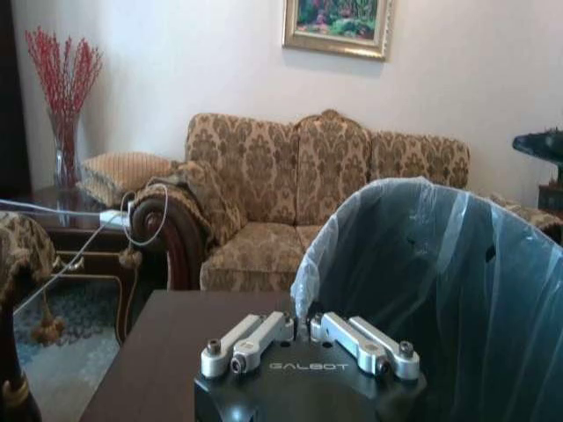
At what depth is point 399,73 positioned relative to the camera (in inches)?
89.46

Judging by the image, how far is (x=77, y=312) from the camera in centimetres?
170.4

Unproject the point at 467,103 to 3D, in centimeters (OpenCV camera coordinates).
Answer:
(150.3, -67.3, 237.0)

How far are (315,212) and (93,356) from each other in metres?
1.407

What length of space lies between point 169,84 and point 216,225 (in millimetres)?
1084

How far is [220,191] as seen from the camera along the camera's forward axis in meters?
1.588

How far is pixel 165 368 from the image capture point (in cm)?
64.9

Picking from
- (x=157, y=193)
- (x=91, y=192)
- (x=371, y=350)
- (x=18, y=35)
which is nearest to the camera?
(x=371, y=350)

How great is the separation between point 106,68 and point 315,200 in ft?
5.394

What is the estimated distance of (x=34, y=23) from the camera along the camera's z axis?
1.930 m

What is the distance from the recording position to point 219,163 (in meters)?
1.883

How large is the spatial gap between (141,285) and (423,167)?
187.9 centimetres

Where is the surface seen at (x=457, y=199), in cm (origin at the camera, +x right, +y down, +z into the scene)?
(14.4, -0.8, 23.9)

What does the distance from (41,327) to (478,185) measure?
115.78 inches

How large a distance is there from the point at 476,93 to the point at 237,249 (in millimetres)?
2221

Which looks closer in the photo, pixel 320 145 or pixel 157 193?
pixel 157 193

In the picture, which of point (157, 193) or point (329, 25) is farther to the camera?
point (329, 25)

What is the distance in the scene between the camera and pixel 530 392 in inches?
8.90

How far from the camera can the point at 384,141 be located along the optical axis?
2057 mm

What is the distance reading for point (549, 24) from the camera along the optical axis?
2.346 metres

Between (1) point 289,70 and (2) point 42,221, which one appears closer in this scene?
(2) point 42,221

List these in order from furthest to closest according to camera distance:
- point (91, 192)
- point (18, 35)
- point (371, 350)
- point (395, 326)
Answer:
point (18, 35)
point (91, 192)
point (395, 326)
point (371, 350)

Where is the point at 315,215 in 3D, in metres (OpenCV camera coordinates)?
(0.199, 0.022, 1.977)
